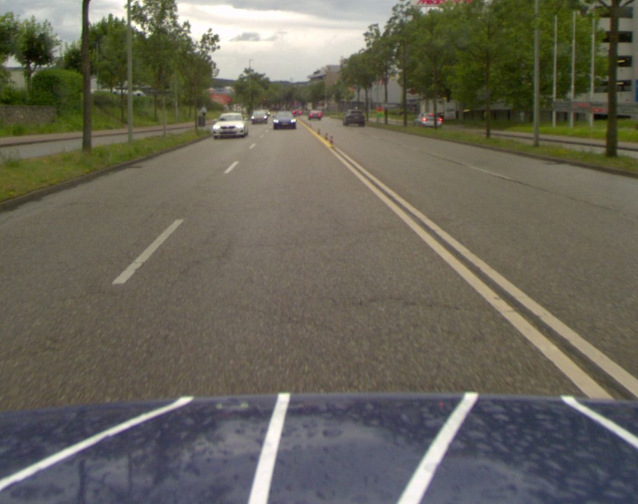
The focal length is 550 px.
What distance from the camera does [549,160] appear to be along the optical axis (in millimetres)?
17977

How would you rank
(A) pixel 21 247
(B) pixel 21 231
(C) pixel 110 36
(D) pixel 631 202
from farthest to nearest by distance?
1. (C) pixel 110 36
2. (D) pixel 631 202
3. (B) pixel 21 231
4. (A) pixel 21 247

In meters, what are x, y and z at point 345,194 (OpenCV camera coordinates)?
(0.46, -1.13, 10.86)

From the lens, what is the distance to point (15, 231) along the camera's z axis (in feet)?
26.7

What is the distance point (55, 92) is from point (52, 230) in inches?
1174

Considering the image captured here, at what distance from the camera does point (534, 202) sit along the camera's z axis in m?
10.3

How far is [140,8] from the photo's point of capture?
22387 mm

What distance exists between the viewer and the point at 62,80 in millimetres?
33067

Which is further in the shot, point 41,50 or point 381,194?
point 41,50

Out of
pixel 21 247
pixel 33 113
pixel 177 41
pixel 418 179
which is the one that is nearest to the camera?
pixel 21 247

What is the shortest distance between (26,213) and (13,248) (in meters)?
2.63

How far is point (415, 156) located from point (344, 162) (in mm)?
3860

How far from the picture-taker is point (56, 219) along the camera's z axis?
8.89m

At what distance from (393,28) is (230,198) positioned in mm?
35932

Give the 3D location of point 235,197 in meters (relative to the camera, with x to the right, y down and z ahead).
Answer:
(-1.67, -1.07, 10.76)

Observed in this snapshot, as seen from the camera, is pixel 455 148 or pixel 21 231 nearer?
pixel 21 231

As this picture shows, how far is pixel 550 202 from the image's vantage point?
10.5 metres

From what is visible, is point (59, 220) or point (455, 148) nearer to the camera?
point (59, 220)

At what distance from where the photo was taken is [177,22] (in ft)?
80.4

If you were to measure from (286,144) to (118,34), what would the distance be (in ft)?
80.1

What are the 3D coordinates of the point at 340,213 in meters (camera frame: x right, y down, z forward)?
(0.31, -0.64, 9.01)

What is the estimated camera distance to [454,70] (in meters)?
57.1

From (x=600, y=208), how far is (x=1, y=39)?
30250mm
